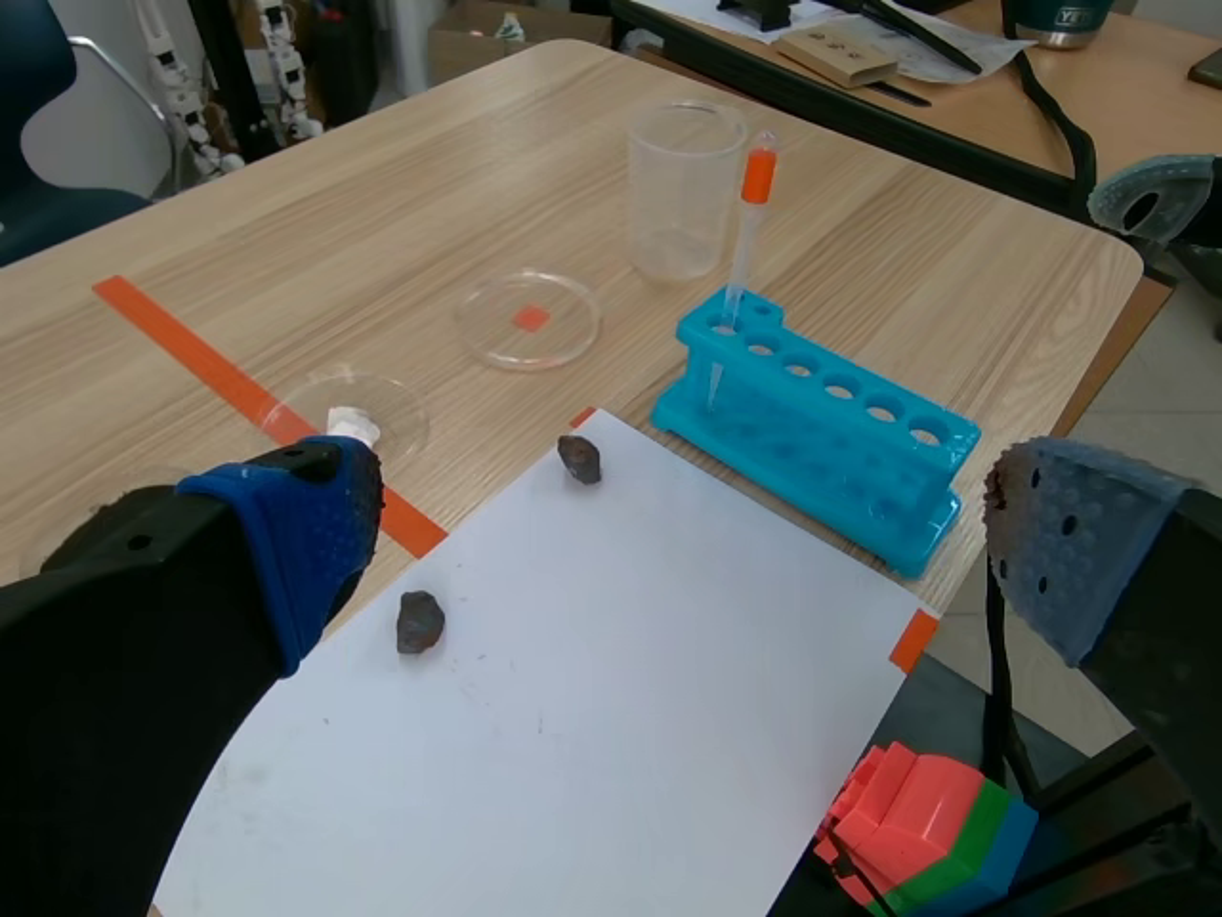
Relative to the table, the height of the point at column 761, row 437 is 0.016 meters.
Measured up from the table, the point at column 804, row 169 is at 0.000 meters.
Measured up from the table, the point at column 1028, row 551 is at 0.225 meters.
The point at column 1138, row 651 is 0.232 meters above the table.
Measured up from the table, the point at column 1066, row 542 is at 0.233 meters.
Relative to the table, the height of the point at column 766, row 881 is 0.000 meters.
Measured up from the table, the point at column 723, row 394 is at 0.032 meters.
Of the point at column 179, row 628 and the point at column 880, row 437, the point at column 880, row 437 is lower.
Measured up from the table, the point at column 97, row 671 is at 0.243 meters.
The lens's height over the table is 0.307 meters.
